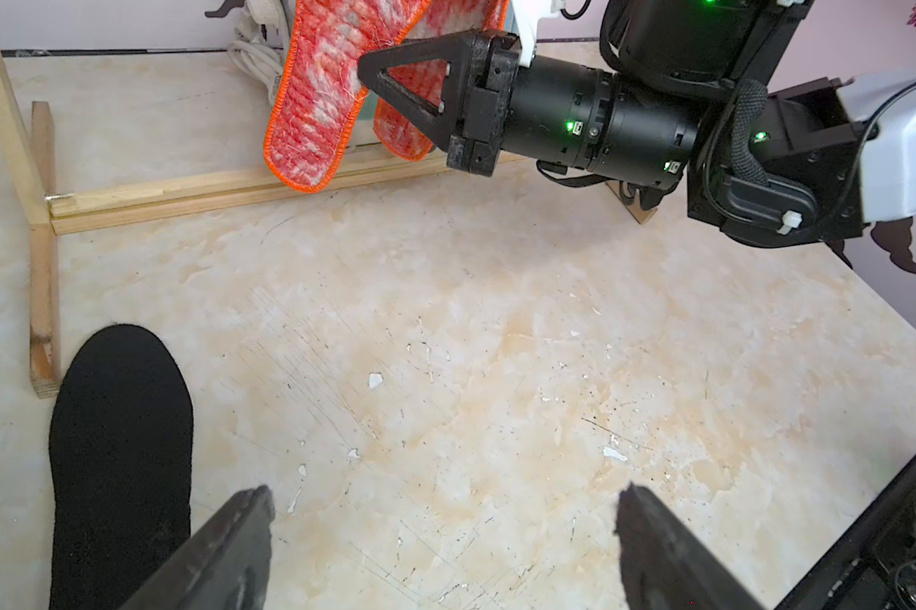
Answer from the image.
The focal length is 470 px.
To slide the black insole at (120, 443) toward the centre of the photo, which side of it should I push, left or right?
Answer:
left
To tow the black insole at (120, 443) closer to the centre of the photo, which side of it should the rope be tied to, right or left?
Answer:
right
